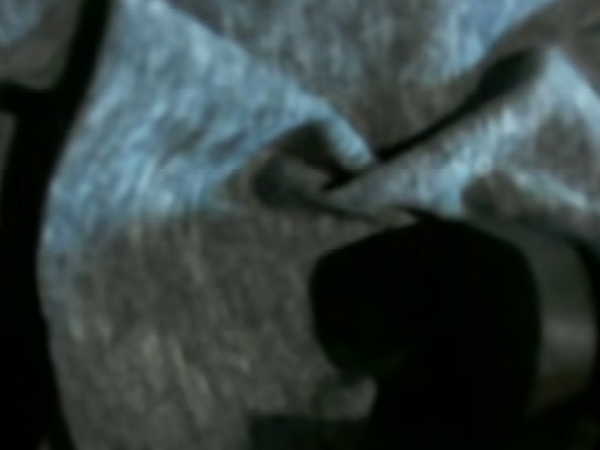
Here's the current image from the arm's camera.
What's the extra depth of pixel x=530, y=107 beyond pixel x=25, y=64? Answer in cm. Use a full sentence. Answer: The distance from the camera to pixel x=530, y=107 exceeds that to pixel x=25, y=64 by 2.0cm.
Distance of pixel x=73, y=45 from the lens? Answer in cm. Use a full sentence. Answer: The distance from the camera to pixel x=73, y=45 is 9.3cm.
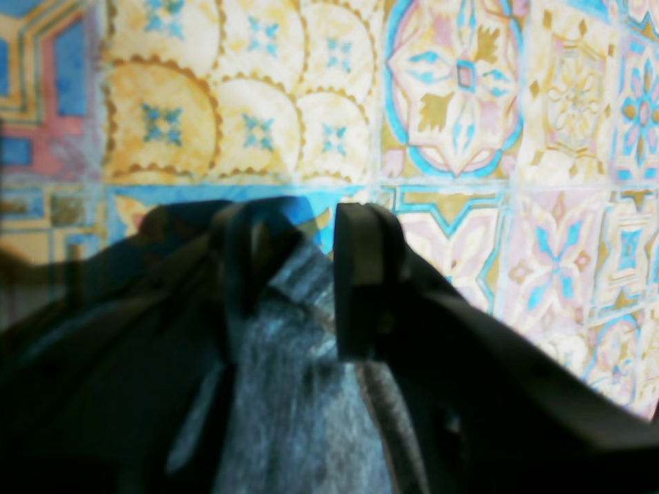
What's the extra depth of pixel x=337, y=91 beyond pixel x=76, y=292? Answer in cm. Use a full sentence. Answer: The distance from the camera to pixel x=337, y=91 exceeds that to pixel x=76, y=292 by 3.7cm.
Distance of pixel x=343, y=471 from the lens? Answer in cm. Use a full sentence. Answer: The distance from the camera to pixel x=343, y=471 is 14.1cm.
